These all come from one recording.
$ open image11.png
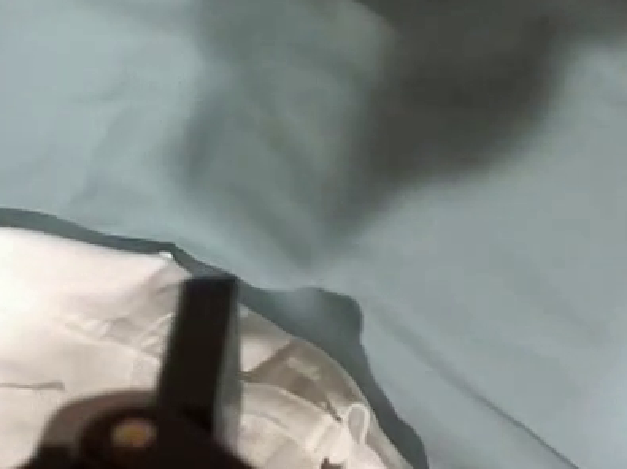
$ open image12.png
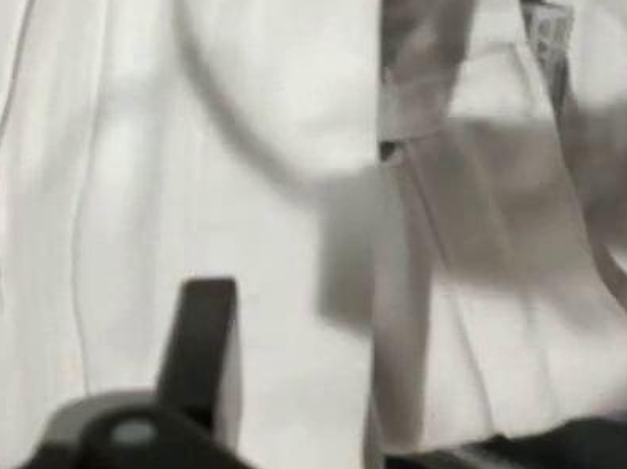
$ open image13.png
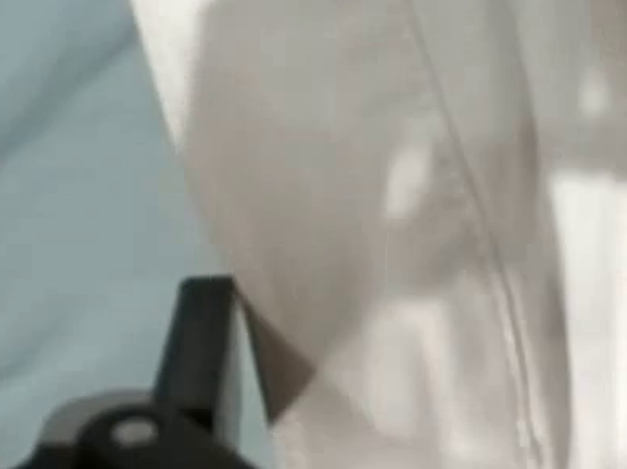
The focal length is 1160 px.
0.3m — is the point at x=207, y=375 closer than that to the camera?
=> yes
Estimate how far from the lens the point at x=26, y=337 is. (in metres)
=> It's 0.408m away.
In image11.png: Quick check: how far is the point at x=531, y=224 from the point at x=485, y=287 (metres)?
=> approx 0.035m
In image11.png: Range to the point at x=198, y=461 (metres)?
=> Its depth is about 0.112m.
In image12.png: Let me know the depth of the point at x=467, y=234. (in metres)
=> The camera is 0.293m from the point at x=467, y=234.
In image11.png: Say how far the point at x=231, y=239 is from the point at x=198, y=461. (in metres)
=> I get 0.385m.
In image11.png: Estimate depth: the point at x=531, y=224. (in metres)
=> 0.512m, roughly.
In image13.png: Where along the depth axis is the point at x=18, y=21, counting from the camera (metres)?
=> I'd say 0.353m.
